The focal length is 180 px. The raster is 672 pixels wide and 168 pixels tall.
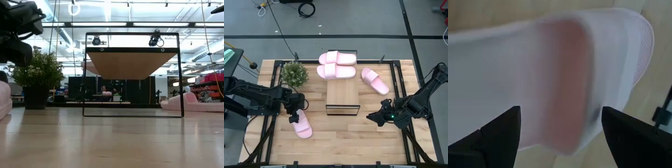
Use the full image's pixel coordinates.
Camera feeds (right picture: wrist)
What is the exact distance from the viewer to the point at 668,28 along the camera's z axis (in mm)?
253

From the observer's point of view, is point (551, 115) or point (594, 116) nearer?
point (594, 116)

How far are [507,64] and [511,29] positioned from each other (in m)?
0.025

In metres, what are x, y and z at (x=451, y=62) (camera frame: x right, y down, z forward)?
(-0.068, -0.014, 0.108)

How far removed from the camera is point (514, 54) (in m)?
0.128

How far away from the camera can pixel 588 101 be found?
0.119m

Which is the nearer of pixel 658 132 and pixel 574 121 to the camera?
pixel 658 132

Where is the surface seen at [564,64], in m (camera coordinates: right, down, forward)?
(0.003, -0.015, 0.135)

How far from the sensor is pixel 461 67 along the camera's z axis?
0.112 meters

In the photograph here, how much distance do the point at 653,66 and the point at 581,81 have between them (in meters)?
0.176

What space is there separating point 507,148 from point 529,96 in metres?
0.067

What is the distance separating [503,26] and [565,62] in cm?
5.0

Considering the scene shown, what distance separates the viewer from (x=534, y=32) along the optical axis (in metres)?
0.130

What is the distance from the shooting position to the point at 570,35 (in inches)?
4.95

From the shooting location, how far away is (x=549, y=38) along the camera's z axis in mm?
133

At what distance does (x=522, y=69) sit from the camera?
0.443ft

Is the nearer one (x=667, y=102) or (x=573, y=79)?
(x=573, y=79)
